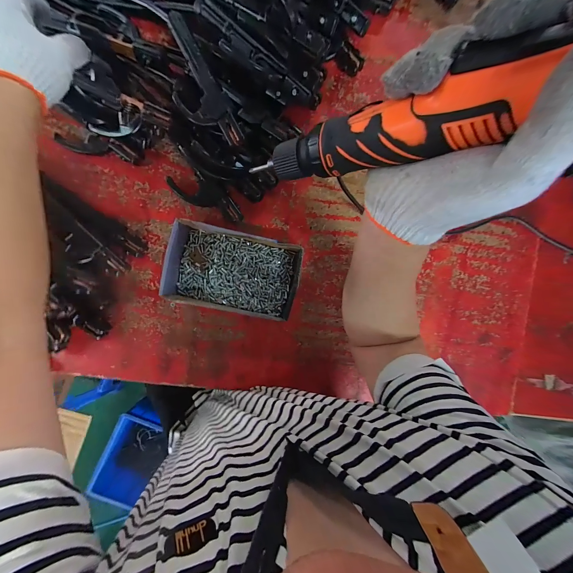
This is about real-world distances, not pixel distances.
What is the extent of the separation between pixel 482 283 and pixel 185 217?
552 mm

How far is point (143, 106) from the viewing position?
354mm

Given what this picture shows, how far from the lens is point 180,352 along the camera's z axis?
0.423 meters

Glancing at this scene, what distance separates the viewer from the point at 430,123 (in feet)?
0.466

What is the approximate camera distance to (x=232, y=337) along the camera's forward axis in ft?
1.425

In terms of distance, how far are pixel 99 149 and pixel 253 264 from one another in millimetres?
308

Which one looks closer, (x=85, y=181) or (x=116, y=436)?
(x=85, y=181)

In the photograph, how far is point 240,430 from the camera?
30.4 cm

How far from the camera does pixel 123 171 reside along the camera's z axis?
41.7 cm

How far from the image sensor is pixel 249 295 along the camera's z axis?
41.9 cm

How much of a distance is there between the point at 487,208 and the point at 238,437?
1.050 ft

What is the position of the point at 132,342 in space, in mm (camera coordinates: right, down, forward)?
(-261, 95, 422)

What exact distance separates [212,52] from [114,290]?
395 mm

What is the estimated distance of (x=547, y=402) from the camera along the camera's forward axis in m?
0.511

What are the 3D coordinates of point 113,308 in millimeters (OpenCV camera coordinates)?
(-284, 35, 410)

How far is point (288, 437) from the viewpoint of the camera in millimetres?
258

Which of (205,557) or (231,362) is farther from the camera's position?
(231,362)

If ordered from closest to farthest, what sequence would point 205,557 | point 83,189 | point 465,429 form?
point 205,557
point 465,429
point 83,189

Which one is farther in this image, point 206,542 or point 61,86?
point 61,86

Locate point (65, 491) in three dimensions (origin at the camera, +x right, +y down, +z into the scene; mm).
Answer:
(-154, 143, 173)

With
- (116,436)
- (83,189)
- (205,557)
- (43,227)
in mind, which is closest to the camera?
(205,557)

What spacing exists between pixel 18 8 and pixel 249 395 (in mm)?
519

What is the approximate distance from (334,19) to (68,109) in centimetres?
42.4
